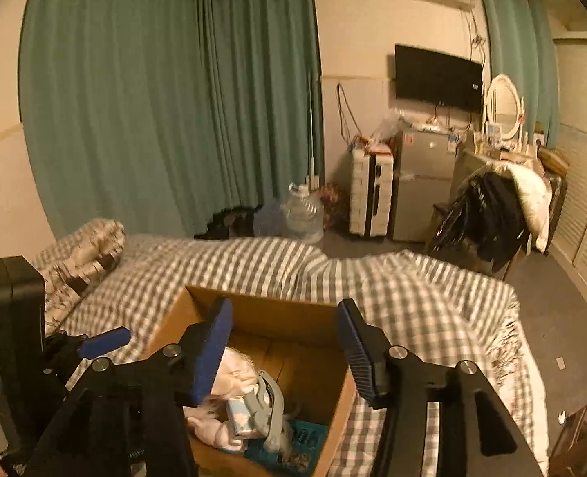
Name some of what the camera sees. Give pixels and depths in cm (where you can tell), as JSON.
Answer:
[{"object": "carton", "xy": [240, 417], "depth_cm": 21.1}, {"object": "teal packet", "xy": [290, 450], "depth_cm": 18.7}, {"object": "small fridge", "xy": [424, 183], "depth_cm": 148.8}, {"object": "grey clip", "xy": [265, 405], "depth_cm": 22.8}, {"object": "water jug", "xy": [302, 212]}]

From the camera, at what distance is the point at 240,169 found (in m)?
2.158

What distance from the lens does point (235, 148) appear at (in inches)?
81.14

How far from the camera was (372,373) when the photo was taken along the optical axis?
73 millimetres

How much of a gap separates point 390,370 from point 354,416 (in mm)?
223

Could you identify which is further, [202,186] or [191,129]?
[202,186]

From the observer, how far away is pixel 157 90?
121.1cm

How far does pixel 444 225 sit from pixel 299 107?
1.435 metres

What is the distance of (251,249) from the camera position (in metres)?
0.477

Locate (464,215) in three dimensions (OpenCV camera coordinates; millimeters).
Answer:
(732, -98, 893)

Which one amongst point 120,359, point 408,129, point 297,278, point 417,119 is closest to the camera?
point 120,359

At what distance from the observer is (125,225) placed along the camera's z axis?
112.1cm

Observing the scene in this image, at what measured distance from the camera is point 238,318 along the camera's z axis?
308 millimetres

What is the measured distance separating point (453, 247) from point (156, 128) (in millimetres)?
1738

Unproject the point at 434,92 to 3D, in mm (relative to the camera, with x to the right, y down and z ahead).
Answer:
(1053, -1068, 1421)

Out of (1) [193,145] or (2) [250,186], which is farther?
(2) [250,186]

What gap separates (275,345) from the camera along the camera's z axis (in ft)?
1.056

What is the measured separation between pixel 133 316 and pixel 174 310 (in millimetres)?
125
